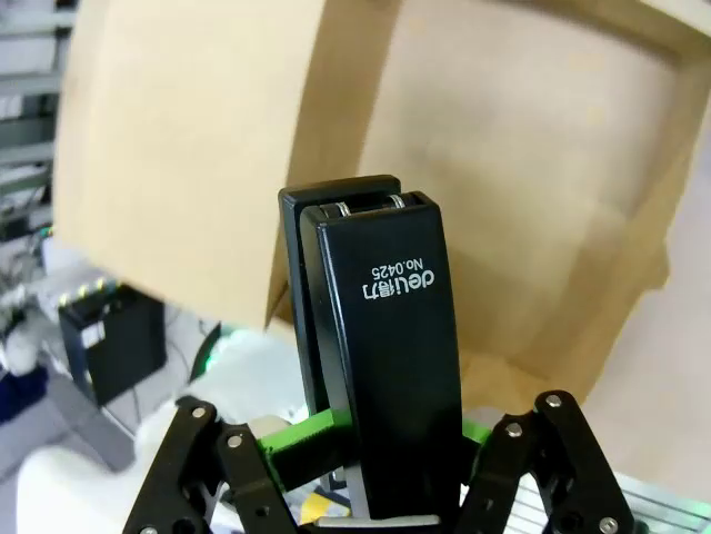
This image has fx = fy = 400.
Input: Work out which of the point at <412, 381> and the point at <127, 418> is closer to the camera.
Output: the point at <412, 381>
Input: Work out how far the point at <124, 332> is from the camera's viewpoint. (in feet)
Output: around 5.6 feet
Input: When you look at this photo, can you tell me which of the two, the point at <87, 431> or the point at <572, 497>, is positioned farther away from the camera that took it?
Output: the point at <87, 431>
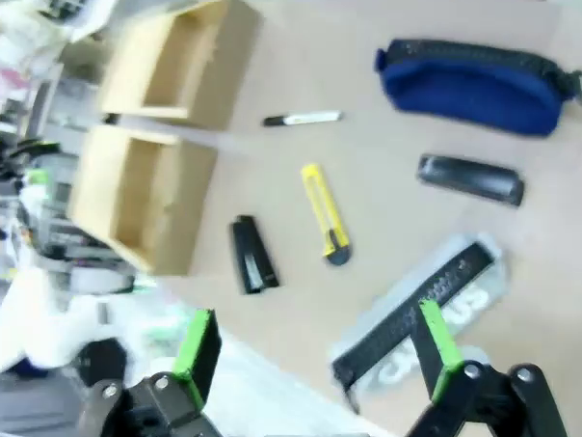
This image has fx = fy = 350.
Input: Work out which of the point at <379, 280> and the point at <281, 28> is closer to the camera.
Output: the point at <379, 280>
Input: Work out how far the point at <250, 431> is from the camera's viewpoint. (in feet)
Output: around 2.2 feet
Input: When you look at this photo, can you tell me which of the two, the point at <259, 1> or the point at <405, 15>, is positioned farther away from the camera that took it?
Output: the point at <259, 1>
